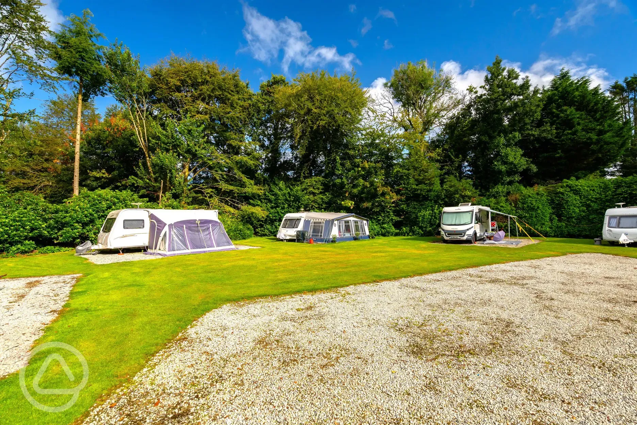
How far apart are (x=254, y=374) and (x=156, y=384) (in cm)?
94

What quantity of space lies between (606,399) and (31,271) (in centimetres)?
1268

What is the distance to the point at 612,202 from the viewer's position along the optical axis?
608 inches

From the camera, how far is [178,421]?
2146mm

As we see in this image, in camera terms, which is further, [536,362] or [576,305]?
[576,305]

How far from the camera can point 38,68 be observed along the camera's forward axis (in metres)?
15.0

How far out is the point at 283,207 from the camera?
73.4 feet

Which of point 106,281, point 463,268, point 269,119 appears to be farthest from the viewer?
point 269,119

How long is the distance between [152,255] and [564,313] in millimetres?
13710

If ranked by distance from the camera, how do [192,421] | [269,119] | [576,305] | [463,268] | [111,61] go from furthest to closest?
[269,119] → [111,61] → [463,268] → [576,305] → [192,421]

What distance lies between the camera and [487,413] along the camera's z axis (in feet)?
7.12

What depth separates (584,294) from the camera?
17.4 ft

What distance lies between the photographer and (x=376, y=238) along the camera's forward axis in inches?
805

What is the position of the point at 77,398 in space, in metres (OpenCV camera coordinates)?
(-2.19, 1.69, 2.44)

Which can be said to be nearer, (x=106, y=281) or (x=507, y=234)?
(x=106, y=281)

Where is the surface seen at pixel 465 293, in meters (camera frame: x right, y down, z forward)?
(3.06, 1.68, 5.57)

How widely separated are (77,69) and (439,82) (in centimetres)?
2920

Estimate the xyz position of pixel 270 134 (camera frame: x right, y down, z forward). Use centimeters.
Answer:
(-451, -733, 2528)

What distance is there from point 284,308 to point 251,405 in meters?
2.52

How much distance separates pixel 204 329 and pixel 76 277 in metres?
6.26

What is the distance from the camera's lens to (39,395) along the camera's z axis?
8.14 ft

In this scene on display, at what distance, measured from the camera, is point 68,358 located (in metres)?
3.12

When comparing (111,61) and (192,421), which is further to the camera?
(111,61)
